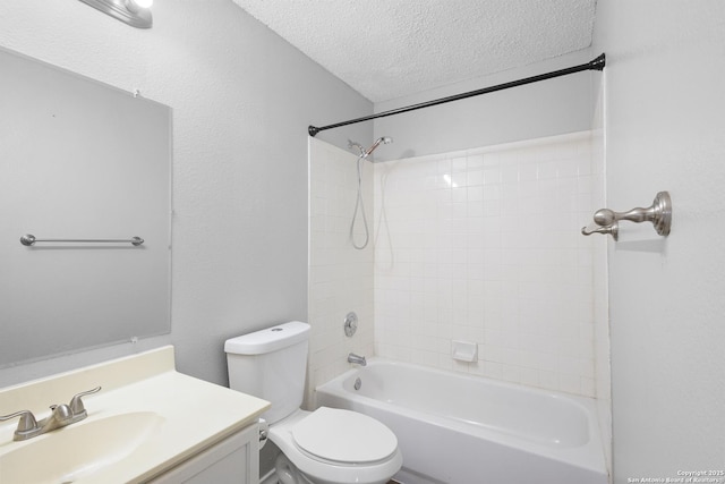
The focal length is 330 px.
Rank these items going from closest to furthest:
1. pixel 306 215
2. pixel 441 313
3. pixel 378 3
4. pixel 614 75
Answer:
1. pixel 614 75
2. pixel 378 3
3. pixel 306 215
4. pixel 441 313

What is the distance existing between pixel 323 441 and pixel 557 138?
6.95ft

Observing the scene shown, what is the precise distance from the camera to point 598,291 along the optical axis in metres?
1.70

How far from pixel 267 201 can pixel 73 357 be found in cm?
100

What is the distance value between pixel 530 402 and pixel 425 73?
2210 millimetres

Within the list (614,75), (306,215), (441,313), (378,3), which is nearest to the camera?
(614,75)

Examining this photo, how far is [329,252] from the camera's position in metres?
2.17

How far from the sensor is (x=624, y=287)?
3.11ft

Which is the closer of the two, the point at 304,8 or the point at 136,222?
the point at 136,222

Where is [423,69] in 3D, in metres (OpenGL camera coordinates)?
(0.40, 1.14, -2.16)

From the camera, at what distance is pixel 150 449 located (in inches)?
30.4

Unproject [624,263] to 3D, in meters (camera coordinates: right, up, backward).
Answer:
(0.76, -0.06, -0.94)

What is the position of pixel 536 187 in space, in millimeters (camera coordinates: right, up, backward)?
(1100, 344, -2068)

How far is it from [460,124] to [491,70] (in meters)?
0.38

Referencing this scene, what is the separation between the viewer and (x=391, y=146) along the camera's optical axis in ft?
8.57

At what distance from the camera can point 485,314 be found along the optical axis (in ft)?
7.25

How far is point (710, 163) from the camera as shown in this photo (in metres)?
0.38

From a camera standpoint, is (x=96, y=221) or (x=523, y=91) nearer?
(x=96, y=221)

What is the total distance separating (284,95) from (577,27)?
64.5 inches

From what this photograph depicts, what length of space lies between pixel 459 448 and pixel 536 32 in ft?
7.24

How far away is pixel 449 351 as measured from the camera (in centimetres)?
232

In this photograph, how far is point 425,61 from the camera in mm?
2070
